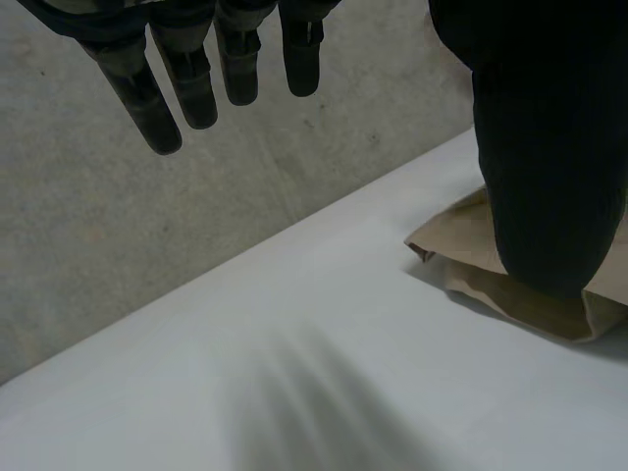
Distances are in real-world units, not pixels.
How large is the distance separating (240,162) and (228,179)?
0.036 metres

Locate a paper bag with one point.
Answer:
[510,295]

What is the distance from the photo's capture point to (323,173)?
72.6 cm

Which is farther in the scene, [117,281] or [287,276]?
[117,281]

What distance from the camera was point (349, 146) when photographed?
2.417 ft

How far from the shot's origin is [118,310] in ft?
2.072

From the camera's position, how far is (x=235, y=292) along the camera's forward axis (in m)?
0.529

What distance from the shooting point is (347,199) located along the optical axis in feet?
2.353

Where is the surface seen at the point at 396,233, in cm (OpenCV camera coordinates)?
(10.2, -0.7, 48.0)

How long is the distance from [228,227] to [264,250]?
0.086 meters

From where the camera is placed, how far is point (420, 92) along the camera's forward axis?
77.4 cm

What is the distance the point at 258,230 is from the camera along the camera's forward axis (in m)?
0.698

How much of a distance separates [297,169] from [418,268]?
0.381m

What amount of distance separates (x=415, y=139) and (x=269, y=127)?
12.10 inches

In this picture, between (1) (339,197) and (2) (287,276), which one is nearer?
(2) (287,276)

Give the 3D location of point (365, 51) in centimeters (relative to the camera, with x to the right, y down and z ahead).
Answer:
(9.4, -35.0, 71.6)

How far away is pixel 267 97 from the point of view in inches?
26.19
